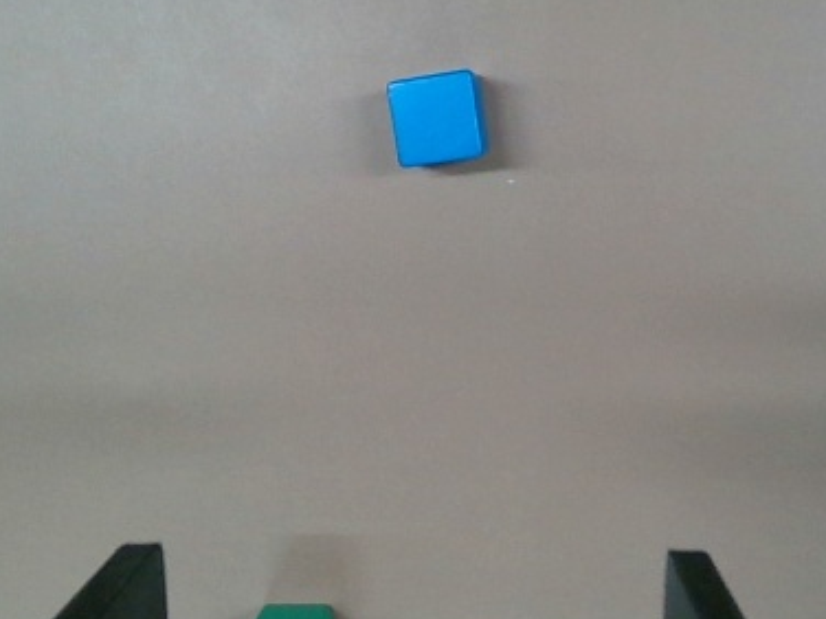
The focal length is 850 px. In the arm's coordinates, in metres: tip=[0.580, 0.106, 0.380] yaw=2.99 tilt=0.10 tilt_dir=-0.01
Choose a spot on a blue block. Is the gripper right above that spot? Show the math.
Blue block: at (438, 110)
Where the gripper would land: (519, 277)
Gap right in the image ≈ -0.044 m
Gap up in the image ≈ 0.104 m
Image right, in the arm's axes = (cos(yaw), sin(yaw)) = (cos(2.99), sin(2.99)) = (-0.989, 0.151)
Image up, in the arm's axes = (-sin(yaw), cos(yaw)) = (-0.151, -0.989)
Move = gap right × image right + gap up × image up = -0.044 × (-0.989, 0.151) + 0.104 × (-0.151, -0.989) = (0.028, -0.109) m
Goal = tip + move = (0.580, 0.106) + (0.028, -0.109) = (0.608, -0.003) m
Distance to move = √(0.028² + (-0.109)²) = 0.113 m
Lined up (within 0.02 m)? 0.113 ≥ 0.02, so no
